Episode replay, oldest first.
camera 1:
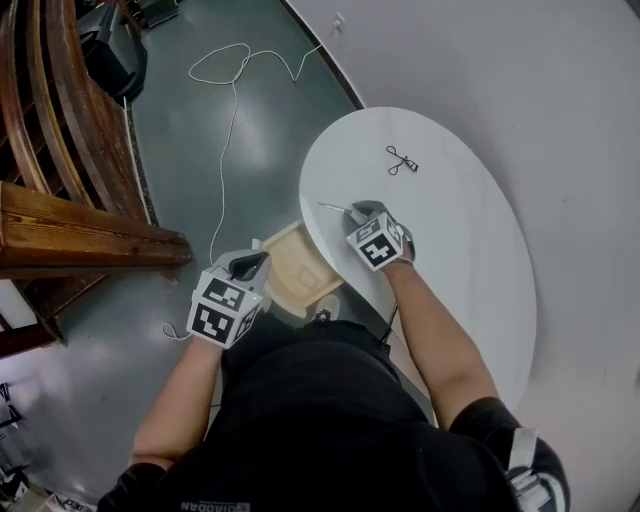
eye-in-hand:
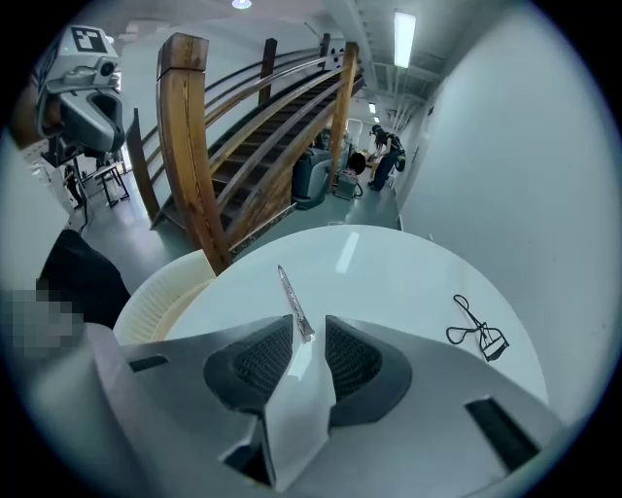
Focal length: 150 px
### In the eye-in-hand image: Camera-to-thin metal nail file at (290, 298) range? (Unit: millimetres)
144 mm

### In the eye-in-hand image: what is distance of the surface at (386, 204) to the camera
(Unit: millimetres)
2523 mm

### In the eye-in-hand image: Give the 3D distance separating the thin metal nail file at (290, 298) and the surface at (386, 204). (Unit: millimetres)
2900 mm

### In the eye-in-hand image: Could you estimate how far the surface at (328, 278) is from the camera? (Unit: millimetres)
169 mm

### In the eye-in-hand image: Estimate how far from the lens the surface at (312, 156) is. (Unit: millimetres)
1460 mm

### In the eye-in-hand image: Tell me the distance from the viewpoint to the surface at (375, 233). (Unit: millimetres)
254 mm

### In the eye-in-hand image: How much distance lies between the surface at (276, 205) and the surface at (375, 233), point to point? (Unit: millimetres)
1351 mm

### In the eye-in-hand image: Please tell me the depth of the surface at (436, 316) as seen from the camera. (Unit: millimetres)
138 mm

